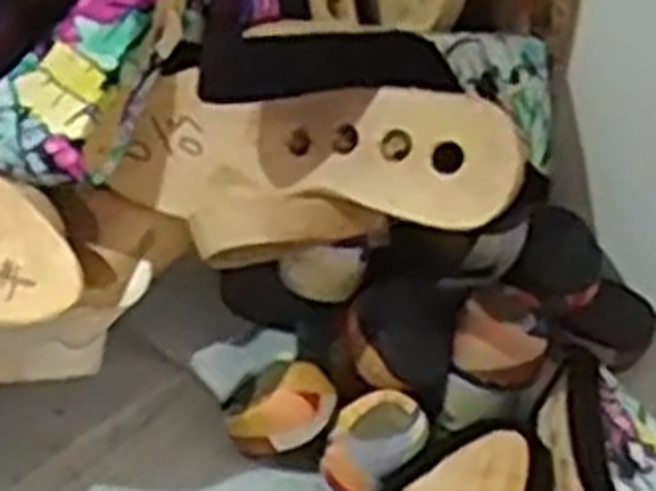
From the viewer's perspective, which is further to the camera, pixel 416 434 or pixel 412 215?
pixel 416 434

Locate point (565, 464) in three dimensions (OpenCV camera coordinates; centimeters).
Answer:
(12.0, 11.1, 64.5)

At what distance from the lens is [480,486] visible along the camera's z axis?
64.9 centimetres

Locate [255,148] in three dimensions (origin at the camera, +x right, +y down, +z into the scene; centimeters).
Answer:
(-3.8, -5.2, 65.6)

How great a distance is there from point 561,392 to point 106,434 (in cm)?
25.3

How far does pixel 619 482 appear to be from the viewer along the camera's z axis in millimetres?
625

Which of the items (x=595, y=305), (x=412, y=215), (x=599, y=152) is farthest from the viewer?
(x=599, y=152)

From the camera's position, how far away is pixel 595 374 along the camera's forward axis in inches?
26.75

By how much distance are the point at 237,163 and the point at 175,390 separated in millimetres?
150

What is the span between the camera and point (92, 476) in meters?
0.689

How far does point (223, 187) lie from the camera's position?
0.662 m

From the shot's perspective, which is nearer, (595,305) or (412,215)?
(412,215)

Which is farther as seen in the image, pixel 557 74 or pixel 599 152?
pixel 599 152

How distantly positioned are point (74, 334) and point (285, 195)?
0.122 metres

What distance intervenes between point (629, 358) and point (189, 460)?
26.7 cm

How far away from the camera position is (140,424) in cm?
70.6

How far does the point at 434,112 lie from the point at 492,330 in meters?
0.163

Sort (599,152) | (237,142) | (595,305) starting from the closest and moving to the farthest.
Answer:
(237,142), (595,305), (599,152)

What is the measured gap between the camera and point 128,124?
2.094 ft

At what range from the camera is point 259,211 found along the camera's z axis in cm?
60.6

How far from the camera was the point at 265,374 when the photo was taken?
0.688 meters

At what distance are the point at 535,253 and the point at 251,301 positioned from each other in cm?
17.4

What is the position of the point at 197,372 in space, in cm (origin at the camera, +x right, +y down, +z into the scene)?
(-7.9, 7.8, 75.2)
